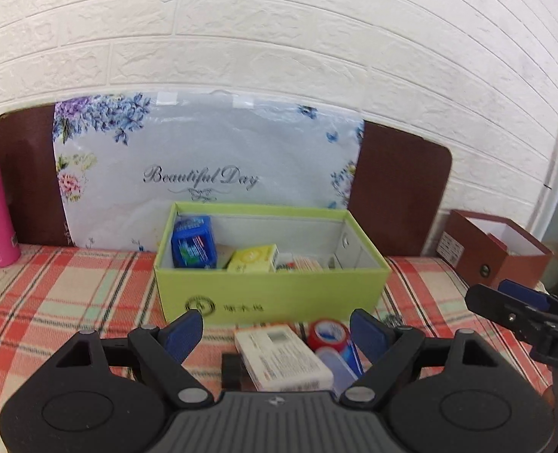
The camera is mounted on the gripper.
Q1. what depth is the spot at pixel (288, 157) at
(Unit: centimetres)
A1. The camera is 41.4 cm from the spot at pixel (288, 157).

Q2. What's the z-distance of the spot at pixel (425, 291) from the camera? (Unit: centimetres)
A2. Roughly 43.8 cm.

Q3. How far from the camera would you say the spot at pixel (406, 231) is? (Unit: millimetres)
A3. It's about 519 mm away.

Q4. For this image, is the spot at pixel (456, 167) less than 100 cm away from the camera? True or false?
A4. True.

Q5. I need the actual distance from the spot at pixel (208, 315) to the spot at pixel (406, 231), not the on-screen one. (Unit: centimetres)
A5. It's about 40.4 cm.

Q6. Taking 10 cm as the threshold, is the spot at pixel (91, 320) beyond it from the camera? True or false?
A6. True.

